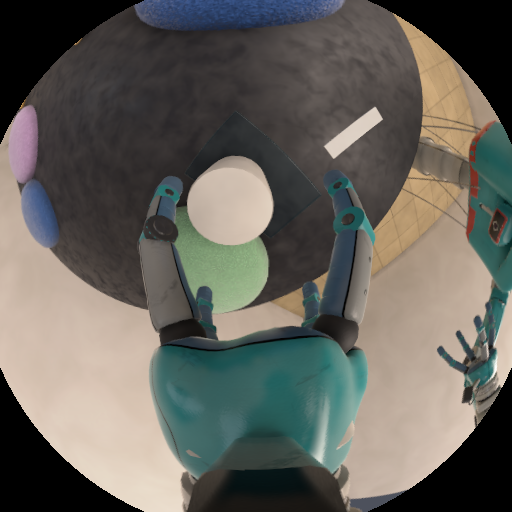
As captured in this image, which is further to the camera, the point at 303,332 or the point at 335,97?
the point at 335,97

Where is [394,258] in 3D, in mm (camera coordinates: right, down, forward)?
(1538, 28, 1425)

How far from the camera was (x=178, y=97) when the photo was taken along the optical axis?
15.1cm

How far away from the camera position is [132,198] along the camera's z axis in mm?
251

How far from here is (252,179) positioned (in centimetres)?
15.7

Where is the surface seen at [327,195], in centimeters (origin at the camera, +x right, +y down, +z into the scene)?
(12.9, -10.9, 27.1)

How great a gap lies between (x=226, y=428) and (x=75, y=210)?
523 mm

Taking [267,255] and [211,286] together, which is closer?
[211,286]

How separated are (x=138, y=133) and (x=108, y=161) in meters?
0.088

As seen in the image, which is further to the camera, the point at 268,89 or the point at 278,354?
the point at 268,89

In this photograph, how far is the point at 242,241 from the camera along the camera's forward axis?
0.676 feet

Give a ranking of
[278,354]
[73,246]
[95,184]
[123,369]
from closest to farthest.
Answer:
[278,354]
[95,184]
[73,246]
[123,369]

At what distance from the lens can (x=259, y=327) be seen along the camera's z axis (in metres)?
1.385

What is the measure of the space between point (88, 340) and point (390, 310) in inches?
88.74

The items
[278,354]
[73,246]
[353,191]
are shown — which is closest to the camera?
[278,354]

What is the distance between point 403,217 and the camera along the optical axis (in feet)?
3.592

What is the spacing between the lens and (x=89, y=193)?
222 millimetres

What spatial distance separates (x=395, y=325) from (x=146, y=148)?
1933 mm

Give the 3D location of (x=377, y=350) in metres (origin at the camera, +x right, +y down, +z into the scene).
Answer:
(1.141, 0.888, 1.112)

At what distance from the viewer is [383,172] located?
0.232 meters

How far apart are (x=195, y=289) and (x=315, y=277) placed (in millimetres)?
289

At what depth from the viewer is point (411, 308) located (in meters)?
1.043

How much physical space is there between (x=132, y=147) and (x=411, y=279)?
81.29 inches
